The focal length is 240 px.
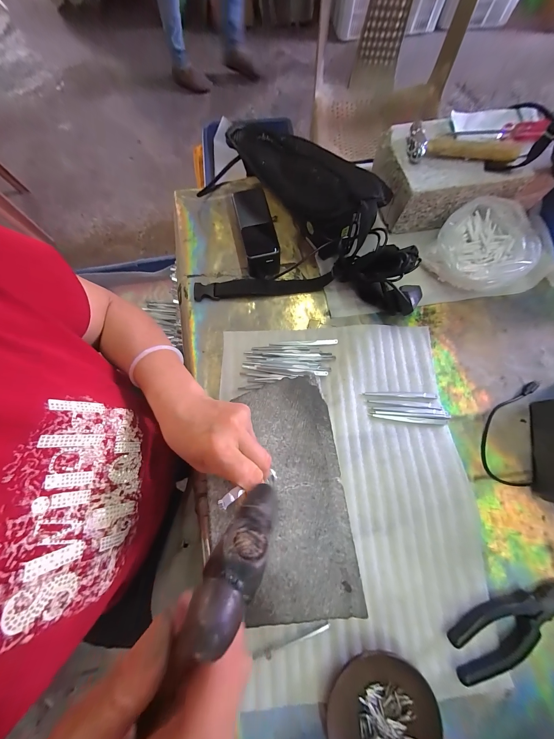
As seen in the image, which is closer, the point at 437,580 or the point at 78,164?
the point at 437,580

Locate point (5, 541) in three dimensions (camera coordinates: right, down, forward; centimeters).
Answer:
(-17.6, 11.1, 15.6)

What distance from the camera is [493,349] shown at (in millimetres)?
370

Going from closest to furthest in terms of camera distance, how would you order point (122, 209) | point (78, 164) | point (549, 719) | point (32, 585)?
point (32, 585)
point (549, 719)
point (122, 209)
point (78, 164)

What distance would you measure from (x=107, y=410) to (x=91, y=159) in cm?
170.6

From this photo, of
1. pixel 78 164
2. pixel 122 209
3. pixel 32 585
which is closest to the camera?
pixel 32 585

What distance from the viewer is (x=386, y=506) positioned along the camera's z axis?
0.31 m

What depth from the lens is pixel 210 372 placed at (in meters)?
0.36

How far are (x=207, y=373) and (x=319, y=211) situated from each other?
0.938ft

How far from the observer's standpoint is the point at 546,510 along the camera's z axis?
314mm

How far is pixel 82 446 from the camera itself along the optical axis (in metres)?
0.20

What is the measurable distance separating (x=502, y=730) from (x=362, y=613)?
0.730ft

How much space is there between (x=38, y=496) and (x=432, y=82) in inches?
48.14

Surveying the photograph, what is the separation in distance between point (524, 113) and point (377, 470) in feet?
1.98

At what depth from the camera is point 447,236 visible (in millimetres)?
360

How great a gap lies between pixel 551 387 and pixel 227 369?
48.0 cm

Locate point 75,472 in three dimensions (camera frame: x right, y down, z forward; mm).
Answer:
(-167, 86, 199)

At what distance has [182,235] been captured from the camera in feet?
1.40

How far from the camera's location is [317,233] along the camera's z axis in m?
0.38

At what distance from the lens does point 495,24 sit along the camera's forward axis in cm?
142.9

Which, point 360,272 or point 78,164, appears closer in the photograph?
point 360,272

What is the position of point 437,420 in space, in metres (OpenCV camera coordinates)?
(0.224, 0.071, 0.337)

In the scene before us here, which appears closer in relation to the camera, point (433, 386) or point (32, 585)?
point (32, 585)
